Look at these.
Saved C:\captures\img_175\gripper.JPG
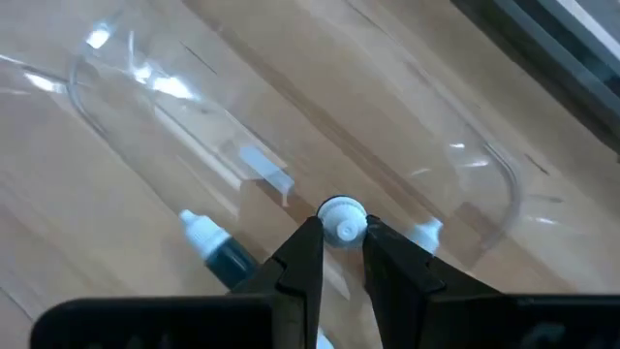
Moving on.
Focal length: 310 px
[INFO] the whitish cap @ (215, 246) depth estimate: 5.8 inches.
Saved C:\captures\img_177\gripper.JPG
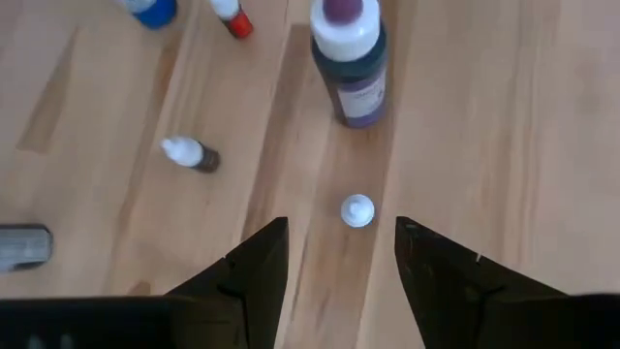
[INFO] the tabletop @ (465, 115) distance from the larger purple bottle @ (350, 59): 4.2 inches.
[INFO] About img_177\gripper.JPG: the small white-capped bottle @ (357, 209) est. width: 0.7 inches.
